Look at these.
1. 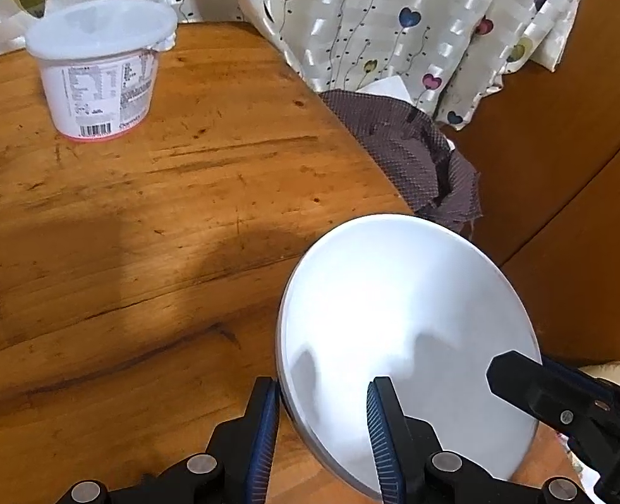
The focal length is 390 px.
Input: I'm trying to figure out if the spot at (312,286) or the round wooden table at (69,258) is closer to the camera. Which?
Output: spot at (312,286)
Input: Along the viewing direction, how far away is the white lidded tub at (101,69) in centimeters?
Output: 21.4
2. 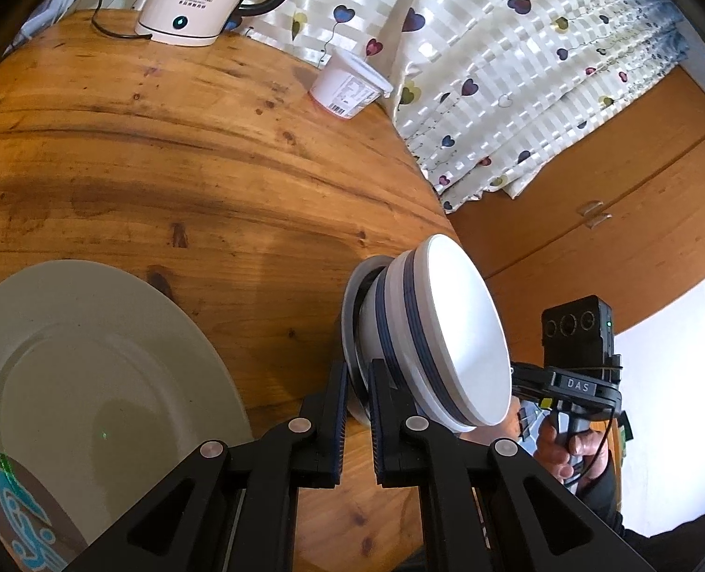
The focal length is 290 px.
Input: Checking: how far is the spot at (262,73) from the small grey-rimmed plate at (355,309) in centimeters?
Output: 39.9
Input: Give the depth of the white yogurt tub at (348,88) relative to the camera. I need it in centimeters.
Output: 34.8
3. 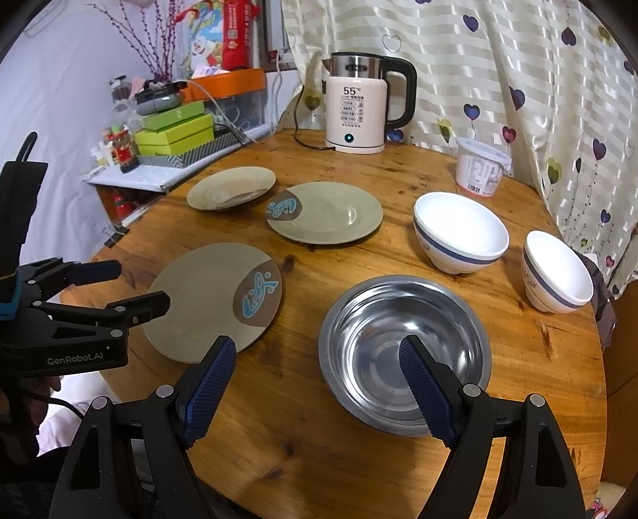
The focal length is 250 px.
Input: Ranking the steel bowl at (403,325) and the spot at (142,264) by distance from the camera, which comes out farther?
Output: spot at (142,264)
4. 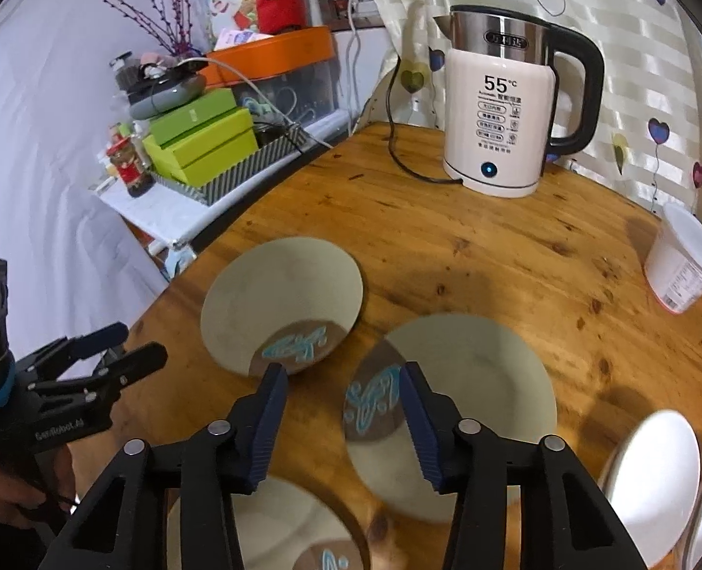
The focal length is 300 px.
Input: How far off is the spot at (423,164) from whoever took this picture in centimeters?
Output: 40.3
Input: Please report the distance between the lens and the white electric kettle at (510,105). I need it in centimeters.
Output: 24.4
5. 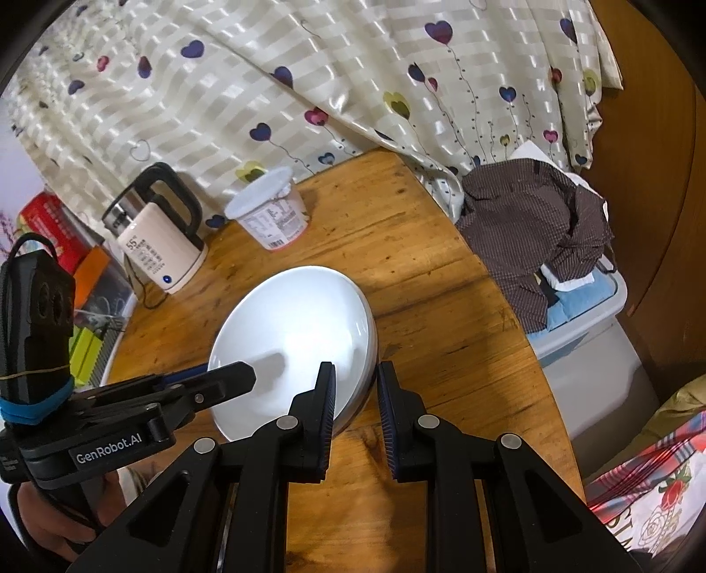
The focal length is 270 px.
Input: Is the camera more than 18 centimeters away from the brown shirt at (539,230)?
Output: yes
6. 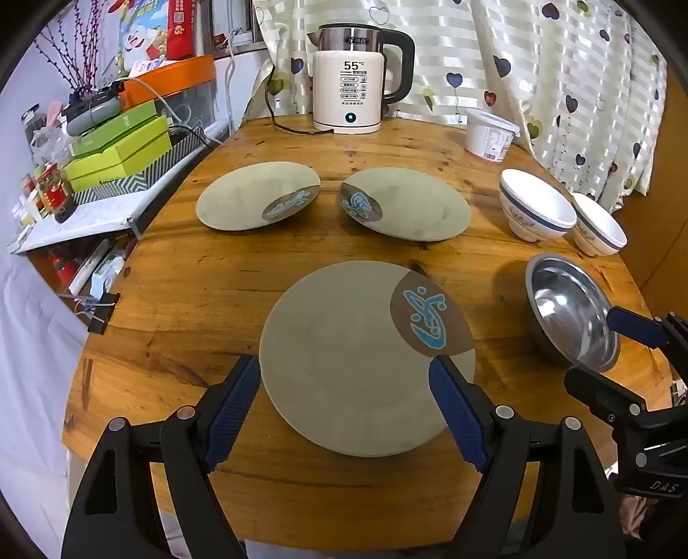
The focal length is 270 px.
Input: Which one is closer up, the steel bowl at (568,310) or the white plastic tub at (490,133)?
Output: steel bowl
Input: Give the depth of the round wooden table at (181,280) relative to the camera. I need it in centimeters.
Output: 22.3
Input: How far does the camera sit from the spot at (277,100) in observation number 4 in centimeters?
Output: 48.5
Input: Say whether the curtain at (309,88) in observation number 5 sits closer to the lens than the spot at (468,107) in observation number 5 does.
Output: yes
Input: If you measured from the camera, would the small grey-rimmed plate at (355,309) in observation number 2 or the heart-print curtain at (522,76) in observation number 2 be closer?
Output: small grey-rimmed plate
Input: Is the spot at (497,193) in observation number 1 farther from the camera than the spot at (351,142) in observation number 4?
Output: yes
